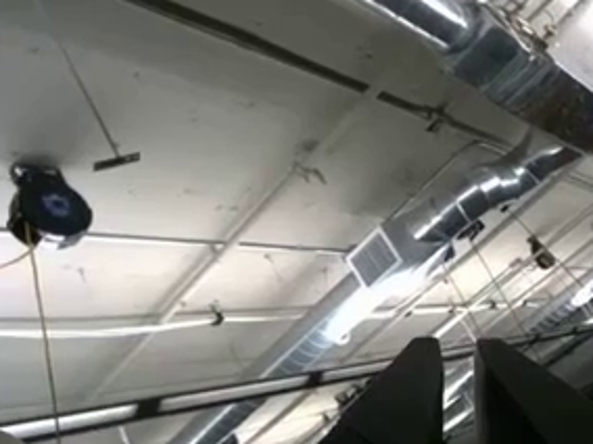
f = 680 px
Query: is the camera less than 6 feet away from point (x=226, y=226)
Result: No
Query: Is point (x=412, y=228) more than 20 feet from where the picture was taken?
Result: No
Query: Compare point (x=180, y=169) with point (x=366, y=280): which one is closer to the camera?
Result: Point (x=180, y=169), I think.
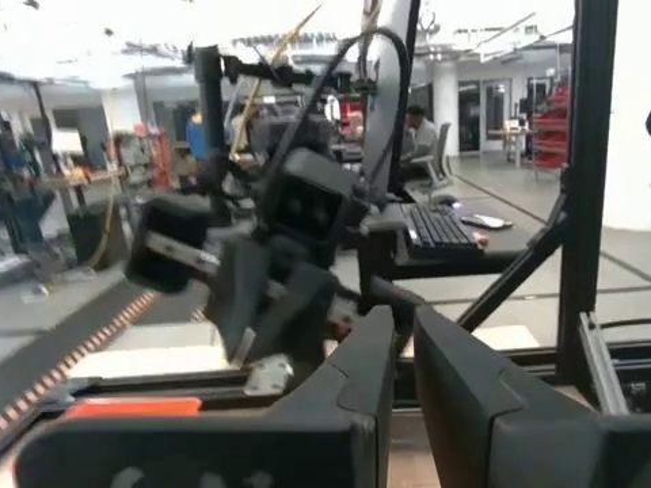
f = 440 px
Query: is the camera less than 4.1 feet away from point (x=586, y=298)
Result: Yes
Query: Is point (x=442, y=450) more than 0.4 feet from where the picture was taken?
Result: No
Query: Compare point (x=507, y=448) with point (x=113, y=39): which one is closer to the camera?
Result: Point (x=507, y=448), I think.
